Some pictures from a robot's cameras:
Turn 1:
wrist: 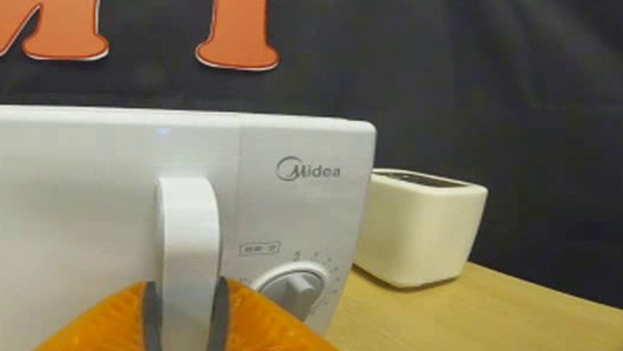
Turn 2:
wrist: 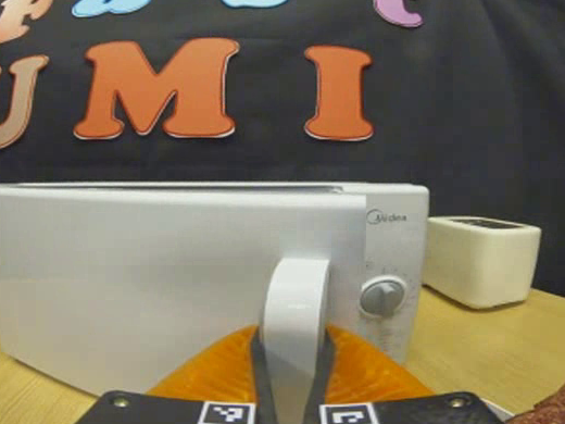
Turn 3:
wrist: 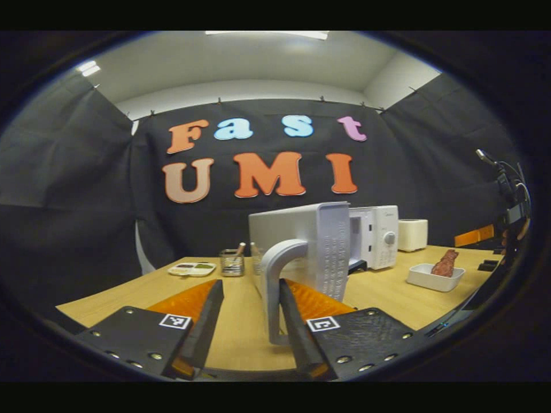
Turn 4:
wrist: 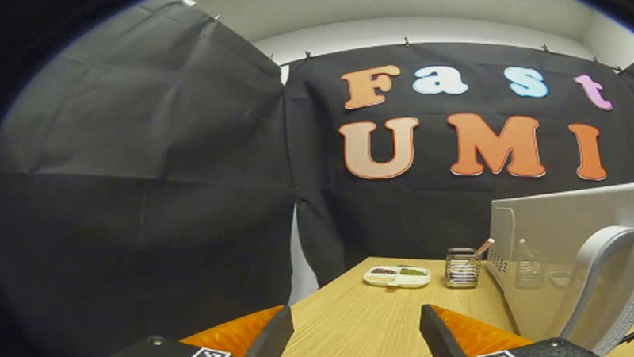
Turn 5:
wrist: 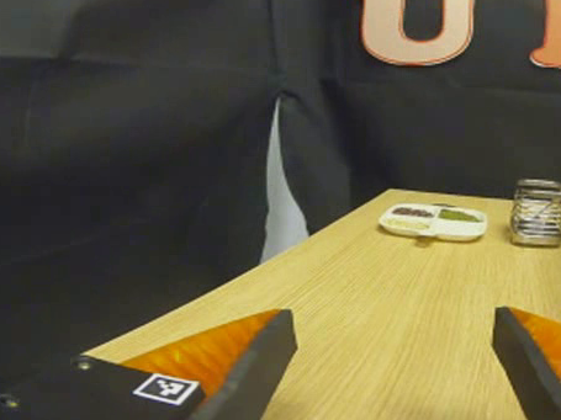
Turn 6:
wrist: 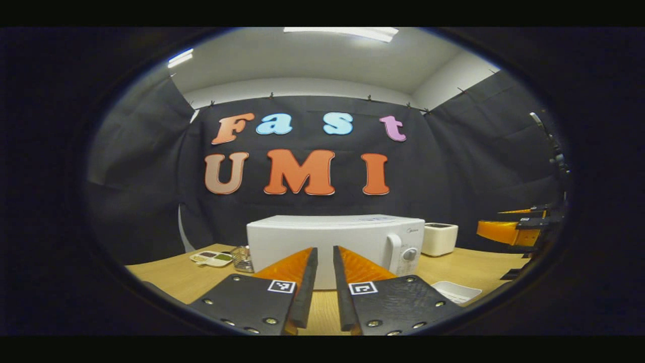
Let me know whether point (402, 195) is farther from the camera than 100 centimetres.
no
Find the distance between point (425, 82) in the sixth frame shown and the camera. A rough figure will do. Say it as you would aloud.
one hundred fifty-three centimetres
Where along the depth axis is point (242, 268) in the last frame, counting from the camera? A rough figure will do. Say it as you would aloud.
forty-two centimetres
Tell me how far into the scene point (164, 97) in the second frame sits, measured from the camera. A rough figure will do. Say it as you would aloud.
seventy-three centimetres
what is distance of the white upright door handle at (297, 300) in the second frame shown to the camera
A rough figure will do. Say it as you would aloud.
eleven centimetres
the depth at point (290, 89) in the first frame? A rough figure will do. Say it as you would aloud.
sixty-two centimetres
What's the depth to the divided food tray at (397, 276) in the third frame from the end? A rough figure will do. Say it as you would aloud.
fifty-six centimetres
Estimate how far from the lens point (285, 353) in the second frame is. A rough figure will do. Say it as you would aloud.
eleven centimetres
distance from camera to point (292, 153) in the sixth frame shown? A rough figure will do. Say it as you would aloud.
ninety-one centimetres
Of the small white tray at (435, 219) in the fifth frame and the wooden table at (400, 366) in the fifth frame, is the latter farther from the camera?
no
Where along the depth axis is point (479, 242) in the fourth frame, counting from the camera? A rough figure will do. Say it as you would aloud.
seventy-eight centimetres
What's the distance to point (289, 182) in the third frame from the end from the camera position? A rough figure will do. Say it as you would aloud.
one hundred nineteen centimetres
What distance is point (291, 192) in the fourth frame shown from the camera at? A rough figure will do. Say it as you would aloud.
one hundred eighteen centimetres
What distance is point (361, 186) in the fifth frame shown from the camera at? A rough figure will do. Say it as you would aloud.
one hundred six centimetres
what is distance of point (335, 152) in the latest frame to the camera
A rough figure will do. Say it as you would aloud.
ninety-four centimetres
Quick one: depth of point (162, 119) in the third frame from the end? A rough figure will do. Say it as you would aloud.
sixty-five centimetres
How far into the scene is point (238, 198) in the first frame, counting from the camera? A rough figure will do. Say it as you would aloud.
fifteen centimetres
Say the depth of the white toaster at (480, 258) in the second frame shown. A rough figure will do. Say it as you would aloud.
thirty-eight centimetres
